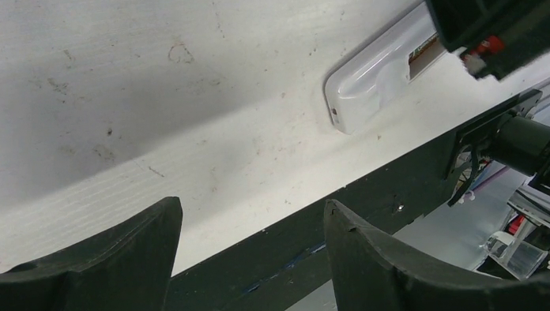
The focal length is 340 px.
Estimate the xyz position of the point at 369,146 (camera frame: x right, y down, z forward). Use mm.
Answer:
(81, -8, 297)

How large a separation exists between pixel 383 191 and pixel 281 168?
157mm

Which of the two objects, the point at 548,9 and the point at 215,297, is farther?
the point at 215,297

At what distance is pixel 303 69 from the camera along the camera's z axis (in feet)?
0.687

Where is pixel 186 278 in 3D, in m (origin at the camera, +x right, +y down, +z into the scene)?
(-0.063, 0.087, 0.237)

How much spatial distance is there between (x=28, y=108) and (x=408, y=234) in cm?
44.6

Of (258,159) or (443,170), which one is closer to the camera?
(258,159)

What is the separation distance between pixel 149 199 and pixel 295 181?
0.111 m

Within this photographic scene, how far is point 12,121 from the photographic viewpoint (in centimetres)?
13.1

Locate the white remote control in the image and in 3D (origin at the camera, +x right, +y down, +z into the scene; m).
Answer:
(369, 82), at (0.060, -0.047, 0.222)

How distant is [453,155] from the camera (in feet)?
1.338

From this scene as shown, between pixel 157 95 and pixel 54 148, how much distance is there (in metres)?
0.050

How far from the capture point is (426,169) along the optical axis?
391 mm

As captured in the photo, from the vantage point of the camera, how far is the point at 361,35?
0.225m

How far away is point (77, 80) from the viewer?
0.139 m

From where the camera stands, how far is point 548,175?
38.8 centimetres

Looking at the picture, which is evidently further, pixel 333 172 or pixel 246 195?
pixel 333 172

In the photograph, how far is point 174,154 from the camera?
7.21 inches
